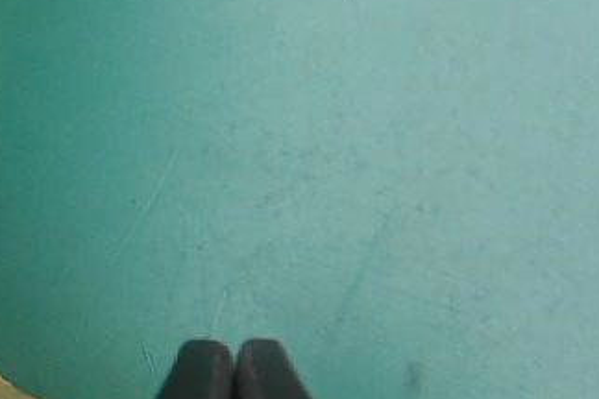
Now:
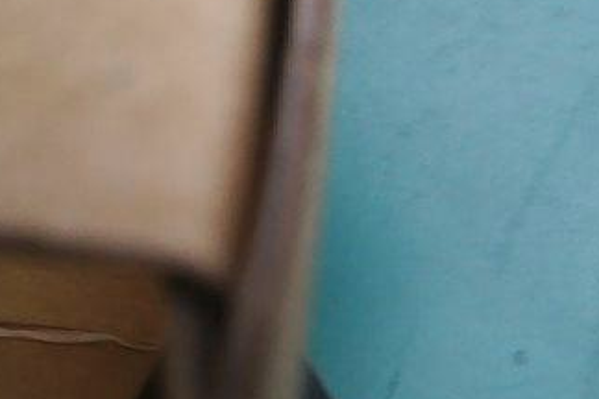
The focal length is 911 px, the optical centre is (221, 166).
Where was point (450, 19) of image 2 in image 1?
[273, 173]
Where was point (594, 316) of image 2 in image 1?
out of view
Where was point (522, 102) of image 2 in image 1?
[331, 237]
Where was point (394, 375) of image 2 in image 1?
out of view
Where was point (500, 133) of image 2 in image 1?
[315, 263]
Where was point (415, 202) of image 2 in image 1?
[248, 321]
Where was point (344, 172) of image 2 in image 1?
[192, 298]
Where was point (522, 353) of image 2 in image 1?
out of view
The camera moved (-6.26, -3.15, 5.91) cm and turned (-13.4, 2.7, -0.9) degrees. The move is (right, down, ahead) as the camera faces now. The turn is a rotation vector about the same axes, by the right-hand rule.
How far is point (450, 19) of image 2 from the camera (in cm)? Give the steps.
Same point in image 1: (273, 173)
Lens distortion: small
Corrected for the turn = (273, 173) rotated by (13.4, -2.7, 0.9) degrees = (232, -43)
Shift in x = 232 - 450 = -218 px
Pixels from centre = 232 - 221 = 11 px
Depth = (focal length · move right - pixels from centre · move ahead) / shift = (911 · (-6.26) - 11 · 5.91) / (-218) = (-5702.86 - 65.01) / (-218) = -5767.87 / (-218) = 26.5 cm
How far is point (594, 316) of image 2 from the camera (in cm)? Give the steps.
Same point in image 1: out of view, so can't triangulate
Estimated depth ≈ 26.3 cm
